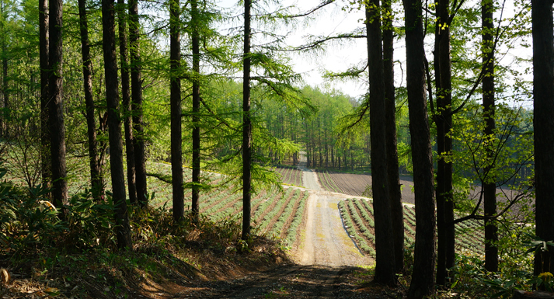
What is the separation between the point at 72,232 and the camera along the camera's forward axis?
19.8 ft

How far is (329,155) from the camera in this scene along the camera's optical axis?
79.0 m

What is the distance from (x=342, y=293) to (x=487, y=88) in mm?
6240

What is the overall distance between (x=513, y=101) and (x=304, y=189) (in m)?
36.0

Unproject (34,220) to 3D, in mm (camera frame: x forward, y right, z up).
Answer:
(5147, -3592, -1063)

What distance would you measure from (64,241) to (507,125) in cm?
844

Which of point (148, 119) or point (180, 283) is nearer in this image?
point (180, 283)

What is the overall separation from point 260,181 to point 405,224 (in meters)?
19.2

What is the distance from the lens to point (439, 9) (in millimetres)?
6512

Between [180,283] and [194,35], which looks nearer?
[180,283]

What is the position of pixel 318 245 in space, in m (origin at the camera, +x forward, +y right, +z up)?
(19.10, 2.35, -5.41)

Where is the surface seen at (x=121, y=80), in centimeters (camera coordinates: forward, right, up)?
(1064, -479, 213)

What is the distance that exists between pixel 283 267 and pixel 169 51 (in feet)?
26.0

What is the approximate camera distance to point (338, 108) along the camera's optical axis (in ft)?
205

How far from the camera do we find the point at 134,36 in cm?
905

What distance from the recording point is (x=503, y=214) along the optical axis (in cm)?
626

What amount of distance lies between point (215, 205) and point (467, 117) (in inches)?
807

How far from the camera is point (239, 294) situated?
6650 mm

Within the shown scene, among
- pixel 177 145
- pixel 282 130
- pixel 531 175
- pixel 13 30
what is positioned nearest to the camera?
pixel 531 175

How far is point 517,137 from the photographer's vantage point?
24.1ft

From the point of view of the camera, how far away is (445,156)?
20.3ft

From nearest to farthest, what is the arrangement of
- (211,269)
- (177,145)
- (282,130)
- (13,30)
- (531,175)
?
(531,175)
(211,269)
(177,145)
(13,30)
(282,130)

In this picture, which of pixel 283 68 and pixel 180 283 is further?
pixel 283 68
